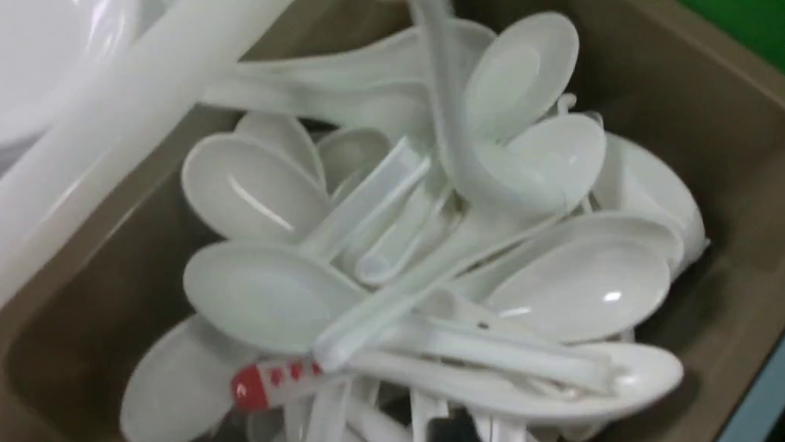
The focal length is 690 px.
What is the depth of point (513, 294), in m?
0.267
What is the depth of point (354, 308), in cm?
24.9
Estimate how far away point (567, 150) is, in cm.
27.9
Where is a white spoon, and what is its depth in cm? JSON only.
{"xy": [523, 71], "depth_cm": 28.8}
